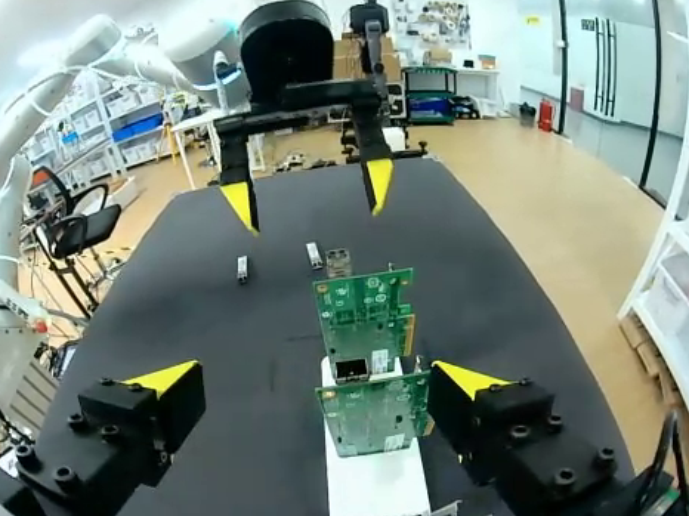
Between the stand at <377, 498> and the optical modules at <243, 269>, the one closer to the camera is the stand.
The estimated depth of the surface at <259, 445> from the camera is 0.242 meters.
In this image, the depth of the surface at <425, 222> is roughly 0.504 meters.
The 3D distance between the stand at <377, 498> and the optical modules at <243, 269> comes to 0.346 meters.
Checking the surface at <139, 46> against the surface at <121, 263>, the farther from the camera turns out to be the surface at <121, 263>.
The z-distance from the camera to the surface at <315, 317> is 0.367 meters.
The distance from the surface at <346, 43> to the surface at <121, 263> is 2.999 meters.
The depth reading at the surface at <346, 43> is 2.782 meters.
